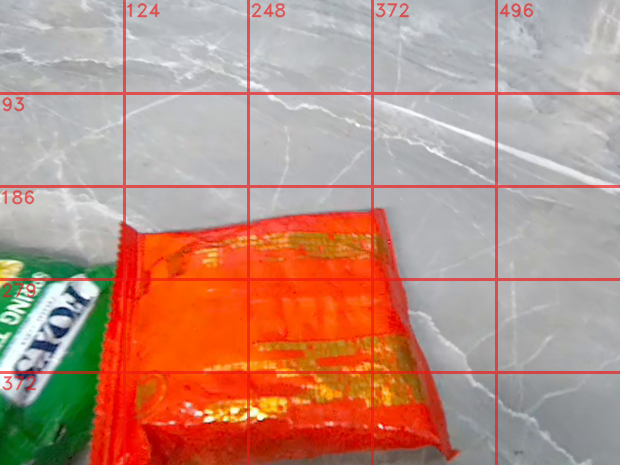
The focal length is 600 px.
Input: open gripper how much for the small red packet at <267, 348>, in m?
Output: 0.092
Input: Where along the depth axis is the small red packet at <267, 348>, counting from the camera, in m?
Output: 0.172
